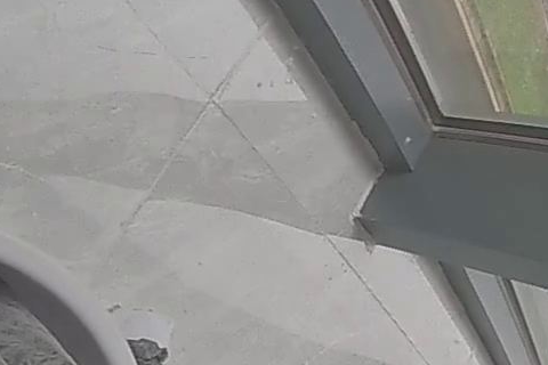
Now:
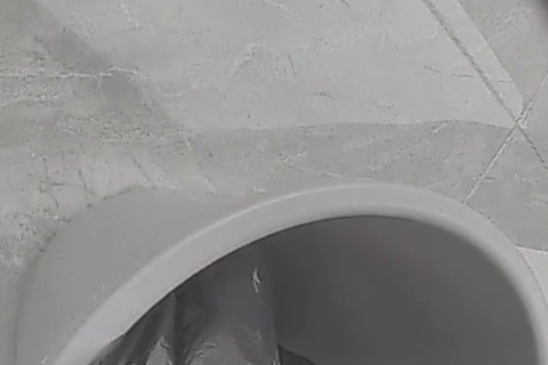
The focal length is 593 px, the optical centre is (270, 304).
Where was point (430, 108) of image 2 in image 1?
[108, 89]
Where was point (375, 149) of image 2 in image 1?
[45, 135]
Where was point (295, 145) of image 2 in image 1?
out of view
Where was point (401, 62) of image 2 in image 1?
[72, 43]
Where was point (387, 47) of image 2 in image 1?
[55, 28]
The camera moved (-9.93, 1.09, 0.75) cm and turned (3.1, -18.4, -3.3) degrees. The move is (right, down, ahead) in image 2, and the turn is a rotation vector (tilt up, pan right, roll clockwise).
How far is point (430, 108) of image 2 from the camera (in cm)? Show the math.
Match in image 1: (108, 89)
Lens distortion: too large to triangulate
Depth by eye ≈ 45.0 cm
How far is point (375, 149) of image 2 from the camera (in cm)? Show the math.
Match in image 1: (45, 135)
Lens distortion: too large to triangulate
Depth by eye ≈ 43.9 cm
